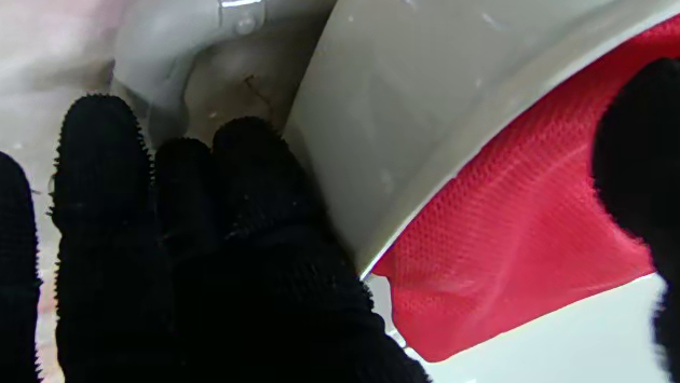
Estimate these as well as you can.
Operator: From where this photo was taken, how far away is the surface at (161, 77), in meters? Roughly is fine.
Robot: Looks like 0.12 m.
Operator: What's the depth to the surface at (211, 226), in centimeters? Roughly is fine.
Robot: 11 cm from the camera.
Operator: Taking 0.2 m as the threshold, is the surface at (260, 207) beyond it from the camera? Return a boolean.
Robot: false
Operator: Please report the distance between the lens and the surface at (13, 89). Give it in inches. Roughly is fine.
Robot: Depth: 5 in.
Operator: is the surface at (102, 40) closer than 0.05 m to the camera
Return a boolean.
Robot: false
